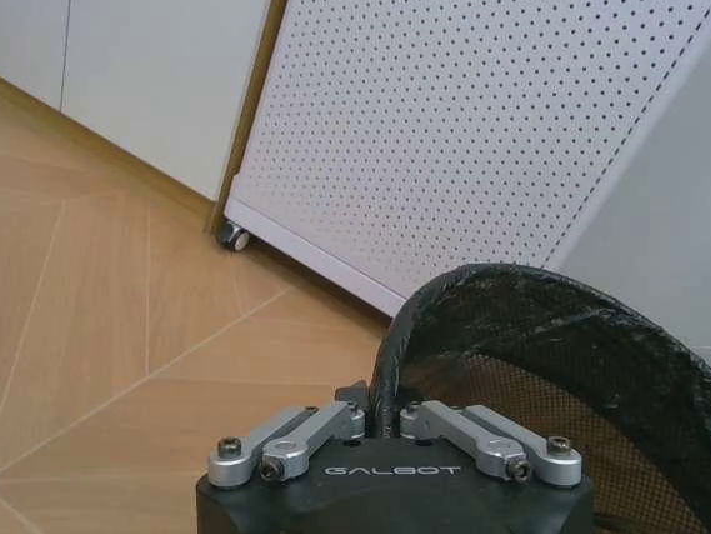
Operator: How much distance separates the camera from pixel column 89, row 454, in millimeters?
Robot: 485 mm.
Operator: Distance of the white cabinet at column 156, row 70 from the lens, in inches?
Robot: 34.0 in.
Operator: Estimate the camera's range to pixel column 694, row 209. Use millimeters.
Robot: 1024 mm.
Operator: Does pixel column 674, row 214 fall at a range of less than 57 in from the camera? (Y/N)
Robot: Y.
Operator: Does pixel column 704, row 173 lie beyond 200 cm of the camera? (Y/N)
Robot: N.
